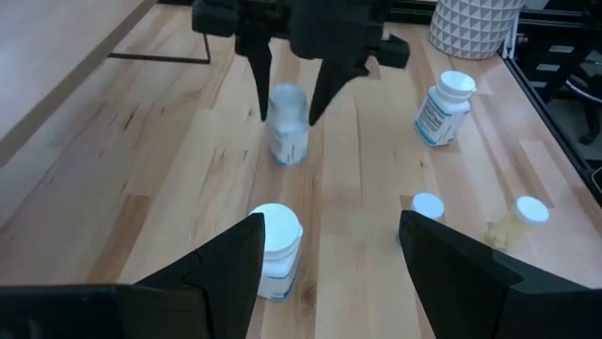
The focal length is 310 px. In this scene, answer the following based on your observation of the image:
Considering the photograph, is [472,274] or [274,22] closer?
[472,274]

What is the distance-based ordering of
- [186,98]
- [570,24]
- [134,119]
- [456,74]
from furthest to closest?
[570,24]
[186,98]
[134,119]
[456,74]

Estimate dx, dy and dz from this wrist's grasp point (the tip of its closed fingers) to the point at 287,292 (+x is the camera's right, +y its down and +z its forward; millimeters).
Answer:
(-24, 81, 145)

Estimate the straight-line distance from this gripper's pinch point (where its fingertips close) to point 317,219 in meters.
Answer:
0.209

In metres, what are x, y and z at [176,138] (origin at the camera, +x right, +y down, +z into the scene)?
(-0.160, -0.043, 0.381)

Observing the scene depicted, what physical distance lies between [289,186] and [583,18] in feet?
2.469

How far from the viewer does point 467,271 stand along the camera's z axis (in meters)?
0.068

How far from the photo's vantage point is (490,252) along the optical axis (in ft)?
0.236

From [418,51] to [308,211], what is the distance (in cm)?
40.7

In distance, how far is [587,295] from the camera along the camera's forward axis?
42mm

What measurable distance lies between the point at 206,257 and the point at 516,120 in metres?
0.508

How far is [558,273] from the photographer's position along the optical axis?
292 millimetres

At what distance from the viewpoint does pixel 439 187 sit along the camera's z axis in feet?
1.157

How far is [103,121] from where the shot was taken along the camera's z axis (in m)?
0.395

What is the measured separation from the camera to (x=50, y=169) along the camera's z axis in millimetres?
340

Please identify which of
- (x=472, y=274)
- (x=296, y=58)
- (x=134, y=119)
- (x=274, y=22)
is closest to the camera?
(x=472, y=274)

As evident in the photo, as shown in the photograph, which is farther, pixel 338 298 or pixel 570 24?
pixel 570 24

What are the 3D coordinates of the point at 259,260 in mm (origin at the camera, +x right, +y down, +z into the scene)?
(-14, 27, 94)

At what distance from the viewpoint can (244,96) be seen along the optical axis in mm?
442

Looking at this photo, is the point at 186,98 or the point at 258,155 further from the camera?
the point at 186,98

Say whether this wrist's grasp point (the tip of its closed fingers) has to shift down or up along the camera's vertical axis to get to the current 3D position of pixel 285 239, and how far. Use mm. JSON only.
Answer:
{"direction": "down", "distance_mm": 26}

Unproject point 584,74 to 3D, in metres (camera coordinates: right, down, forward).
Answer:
(1.888, -0.660, 2.030)

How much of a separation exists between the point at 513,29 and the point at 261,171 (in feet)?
1.771

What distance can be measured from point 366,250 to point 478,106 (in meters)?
0.311

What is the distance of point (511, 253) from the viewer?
0.303 metres

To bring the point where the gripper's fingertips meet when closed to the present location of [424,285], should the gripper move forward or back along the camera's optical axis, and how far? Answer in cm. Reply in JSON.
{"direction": "back", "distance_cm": 2.2}

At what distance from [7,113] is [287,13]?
197mm
